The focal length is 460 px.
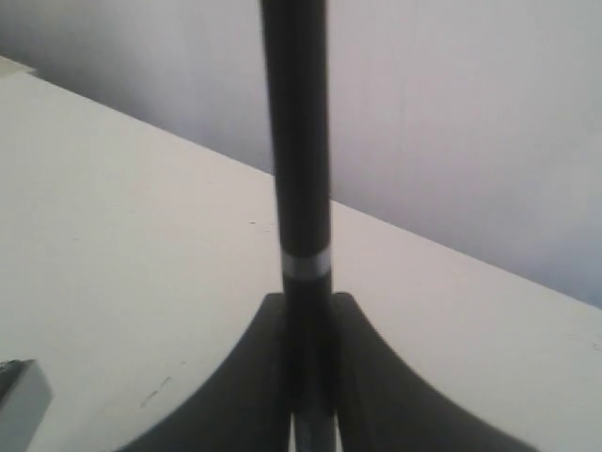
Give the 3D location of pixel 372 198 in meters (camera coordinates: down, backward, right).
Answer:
(-0.010, -0.583, 0.092)

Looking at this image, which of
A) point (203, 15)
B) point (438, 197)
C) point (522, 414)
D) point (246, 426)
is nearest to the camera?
point (246, 426)

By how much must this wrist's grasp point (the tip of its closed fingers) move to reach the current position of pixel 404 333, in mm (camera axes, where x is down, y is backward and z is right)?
(70, -260, 84)

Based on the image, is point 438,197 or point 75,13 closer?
point 438,197

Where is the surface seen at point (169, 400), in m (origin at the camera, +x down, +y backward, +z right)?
(0.145, -0.349, -0.097)

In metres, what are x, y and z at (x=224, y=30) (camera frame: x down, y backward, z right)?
(-0.229, -0.608, -0.099)

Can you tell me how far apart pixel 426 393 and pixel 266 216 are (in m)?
0.438

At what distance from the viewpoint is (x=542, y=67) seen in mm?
382

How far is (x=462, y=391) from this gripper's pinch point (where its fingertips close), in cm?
26.8

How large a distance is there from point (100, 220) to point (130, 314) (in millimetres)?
152

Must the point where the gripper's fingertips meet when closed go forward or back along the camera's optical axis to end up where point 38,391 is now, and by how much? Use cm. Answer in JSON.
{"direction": "forward", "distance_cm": 12.7}

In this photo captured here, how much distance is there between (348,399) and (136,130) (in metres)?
0.662

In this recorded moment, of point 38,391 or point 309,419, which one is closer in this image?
point 309,419

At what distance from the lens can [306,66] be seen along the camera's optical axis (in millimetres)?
72

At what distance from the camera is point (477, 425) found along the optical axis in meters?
0.064

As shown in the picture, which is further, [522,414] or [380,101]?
[380,101]

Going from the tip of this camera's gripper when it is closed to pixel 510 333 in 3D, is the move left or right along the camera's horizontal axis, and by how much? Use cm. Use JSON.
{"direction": "right", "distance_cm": 16.6}

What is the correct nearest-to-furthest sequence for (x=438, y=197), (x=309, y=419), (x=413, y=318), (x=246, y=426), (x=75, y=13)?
(x=246, y=426) < (x=309, y=419) < (x=413, y=318) < (x=438, y=197) < (x=75, y=13)

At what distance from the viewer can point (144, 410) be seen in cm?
34.5

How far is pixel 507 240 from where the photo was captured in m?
0.492

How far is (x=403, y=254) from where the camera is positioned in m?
0.448

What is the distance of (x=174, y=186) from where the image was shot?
0.563 m

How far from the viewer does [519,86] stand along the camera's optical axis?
15.79 inches

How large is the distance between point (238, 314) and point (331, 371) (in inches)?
12.53

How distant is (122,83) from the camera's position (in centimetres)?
86.7

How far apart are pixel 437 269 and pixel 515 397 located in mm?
127

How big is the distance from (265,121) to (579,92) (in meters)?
0.385
